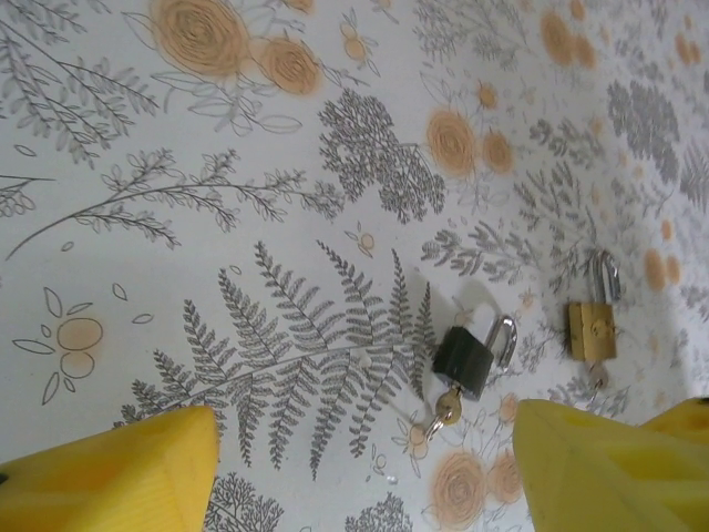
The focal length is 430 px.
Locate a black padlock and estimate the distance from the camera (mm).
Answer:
[463, 361], 222 mm

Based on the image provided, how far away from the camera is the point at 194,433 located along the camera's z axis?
0.273 feet

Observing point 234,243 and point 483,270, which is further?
point 483,270

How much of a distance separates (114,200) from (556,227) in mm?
277

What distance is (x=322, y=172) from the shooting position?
0.671 ft

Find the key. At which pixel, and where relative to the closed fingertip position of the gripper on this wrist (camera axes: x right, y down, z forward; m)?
[447,408], offset (0.045, 0.040, 0.133)

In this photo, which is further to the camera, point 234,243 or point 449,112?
point 449,112

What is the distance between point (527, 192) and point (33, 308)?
0.278 m

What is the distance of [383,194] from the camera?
22.3 cm

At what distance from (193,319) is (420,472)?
0.135 m

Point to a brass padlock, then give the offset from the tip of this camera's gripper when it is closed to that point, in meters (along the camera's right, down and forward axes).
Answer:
[593,328], offset (0.157, 0.007, 0.195)

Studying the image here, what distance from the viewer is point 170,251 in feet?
0.533

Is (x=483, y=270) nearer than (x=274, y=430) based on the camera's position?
No

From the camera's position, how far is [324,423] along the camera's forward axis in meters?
0.188

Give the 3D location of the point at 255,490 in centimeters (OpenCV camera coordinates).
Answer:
(-4.0, 8.8, 16.8)

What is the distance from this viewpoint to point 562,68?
34.3 cm

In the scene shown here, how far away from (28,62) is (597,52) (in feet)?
1.379

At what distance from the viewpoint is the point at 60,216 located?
144mm

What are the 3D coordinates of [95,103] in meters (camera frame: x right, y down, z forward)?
(-0.095, -0.059, 0.155)

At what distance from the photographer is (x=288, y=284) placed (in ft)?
0.616
